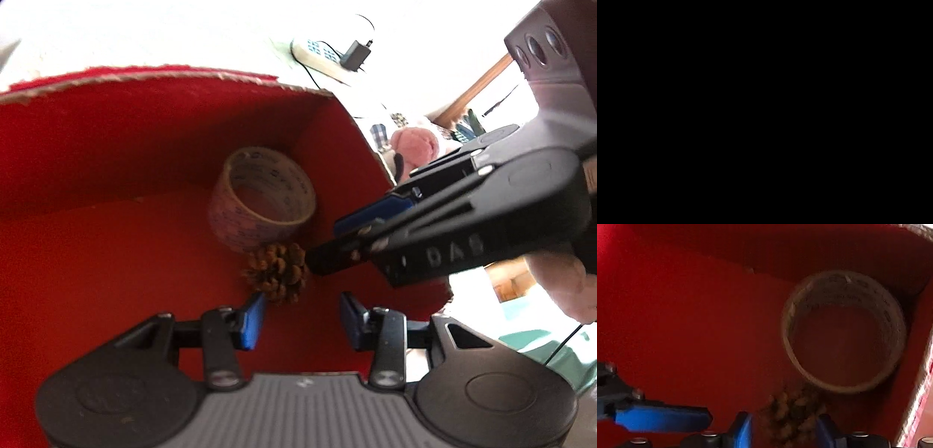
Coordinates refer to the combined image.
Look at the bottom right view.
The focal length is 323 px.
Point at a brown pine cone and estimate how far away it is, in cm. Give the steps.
Pixel: (792, 419)
Edges: (782, 391), (807, 439)
Size in pixels = sqrt((807 - 782)^2 + (439 - 391)^2) = 54 px
Real size: about 4.0 cm
Depth = focal length * real size / size in pixels = 323 * 4.0 / 54 = 23.9 cm
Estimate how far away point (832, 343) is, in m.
0.238
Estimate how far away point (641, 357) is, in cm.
27.2
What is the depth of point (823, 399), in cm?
22.6
